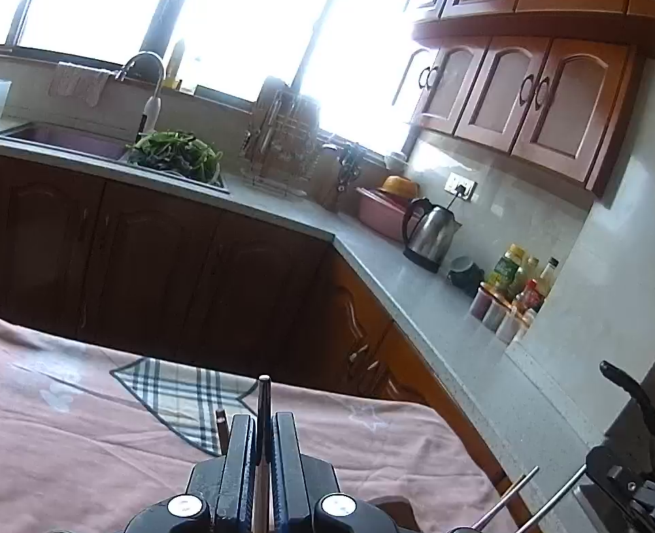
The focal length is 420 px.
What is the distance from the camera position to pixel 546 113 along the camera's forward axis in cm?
100.0

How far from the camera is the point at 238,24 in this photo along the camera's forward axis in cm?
163.1

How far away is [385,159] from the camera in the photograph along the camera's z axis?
195.6 cm

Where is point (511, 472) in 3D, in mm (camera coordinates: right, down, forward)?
(290, 294, 536)

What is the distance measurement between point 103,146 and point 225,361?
891mm

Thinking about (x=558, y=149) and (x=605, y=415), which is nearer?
(x=605, y=415)

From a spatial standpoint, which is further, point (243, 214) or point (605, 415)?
point (243, 214)

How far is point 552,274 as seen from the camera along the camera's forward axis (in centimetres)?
114.2

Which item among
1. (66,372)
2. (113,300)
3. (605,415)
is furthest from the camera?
(113,300)

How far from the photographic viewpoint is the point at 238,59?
66.47 inches

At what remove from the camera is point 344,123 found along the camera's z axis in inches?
76.83

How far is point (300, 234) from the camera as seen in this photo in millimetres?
1295

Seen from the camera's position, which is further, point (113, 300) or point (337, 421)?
point (113, 300)

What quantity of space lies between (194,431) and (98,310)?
98.6cm

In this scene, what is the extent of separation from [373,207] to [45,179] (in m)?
1.20

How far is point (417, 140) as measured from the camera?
2.06 meters

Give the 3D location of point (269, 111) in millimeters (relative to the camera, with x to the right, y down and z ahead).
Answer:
(-199, -580, 1480)

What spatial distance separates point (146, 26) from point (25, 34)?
569 millimetres

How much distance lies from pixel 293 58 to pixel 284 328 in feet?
4.02

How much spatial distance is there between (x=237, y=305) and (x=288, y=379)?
0.965 ft

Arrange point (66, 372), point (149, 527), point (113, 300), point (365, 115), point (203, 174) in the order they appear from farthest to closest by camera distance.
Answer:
point (365, 115)
point (203, 174)
point (113, 300)
point (66, 372)
point (149, 527)

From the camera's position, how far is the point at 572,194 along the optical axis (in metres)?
1.04

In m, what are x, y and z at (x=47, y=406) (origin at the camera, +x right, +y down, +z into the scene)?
(-0.273, 0.134, 0.331)
